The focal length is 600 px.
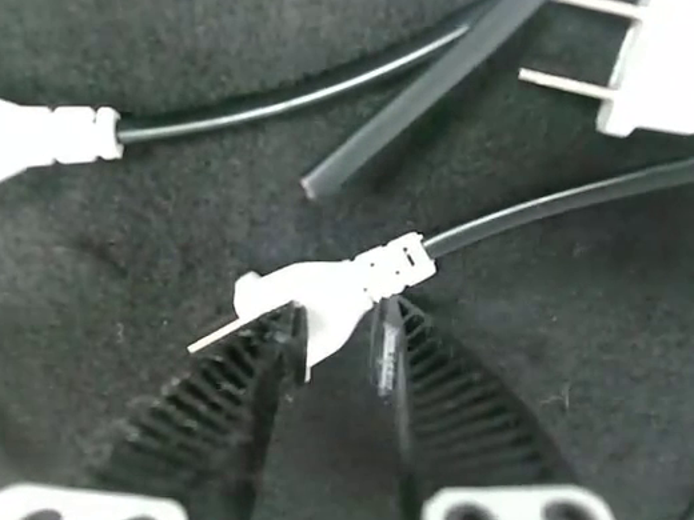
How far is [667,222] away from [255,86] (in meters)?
0.08

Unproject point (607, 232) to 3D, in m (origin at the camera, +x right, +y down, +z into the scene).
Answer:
(0.047, -0.005, 0.110)

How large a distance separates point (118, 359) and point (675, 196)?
11.2cm

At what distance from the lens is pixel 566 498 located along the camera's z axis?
8.0cm

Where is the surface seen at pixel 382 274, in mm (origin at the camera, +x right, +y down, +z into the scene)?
(7, 3, 114)

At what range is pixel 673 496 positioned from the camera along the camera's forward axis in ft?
0.48

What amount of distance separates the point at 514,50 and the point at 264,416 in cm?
7.4

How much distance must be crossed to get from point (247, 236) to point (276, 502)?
0.247ft

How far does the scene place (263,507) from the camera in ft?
0.50

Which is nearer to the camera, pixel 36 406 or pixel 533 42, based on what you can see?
pixel 533 42

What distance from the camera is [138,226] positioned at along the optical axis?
11.1 cm

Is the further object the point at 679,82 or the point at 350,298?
the point at 350,298

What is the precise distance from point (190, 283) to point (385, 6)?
0.205 ft

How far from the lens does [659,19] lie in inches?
3.56

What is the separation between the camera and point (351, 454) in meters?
0.14

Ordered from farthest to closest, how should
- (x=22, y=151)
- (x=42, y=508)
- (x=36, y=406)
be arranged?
1. (x=36, y=406)
2. (x=22, y=151)
3. (x=42, y=508)

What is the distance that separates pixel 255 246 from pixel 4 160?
4.5 centimetres

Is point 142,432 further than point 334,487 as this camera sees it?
No

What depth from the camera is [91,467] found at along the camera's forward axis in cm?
8.6

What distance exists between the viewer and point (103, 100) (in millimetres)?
99

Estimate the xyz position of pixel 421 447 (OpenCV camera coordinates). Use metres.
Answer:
(0.011, 0.027, 0.091)

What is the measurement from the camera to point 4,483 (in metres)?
0.15

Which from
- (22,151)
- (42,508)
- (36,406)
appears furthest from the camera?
(36,406)
